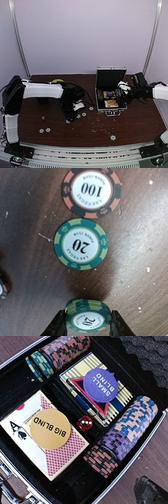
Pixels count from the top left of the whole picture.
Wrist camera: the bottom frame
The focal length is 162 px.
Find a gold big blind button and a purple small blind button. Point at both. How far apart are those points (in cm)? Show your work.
Gold big blind button: pixel (50, 428), depth: about 18.4 cm
Purple small blind button: pixel (101, 385), depth: about 20.1 cm
Gap in the image plane: about 8.1 cm
Depth gap = 20.1 - 18.4 = 1.7 cm
Total distance = sqrt(gap in the image plane^2 + depth gap^2) = sqrt(8.1^2 + 1.7^2) = 8.3 cm
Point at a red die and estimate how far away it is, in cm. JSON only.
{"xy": [85, 423], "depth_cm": 20.4}
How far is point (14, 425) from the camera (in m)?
0.181
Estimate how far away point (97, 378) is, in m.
0.203
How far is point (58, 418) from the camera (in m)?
0.189
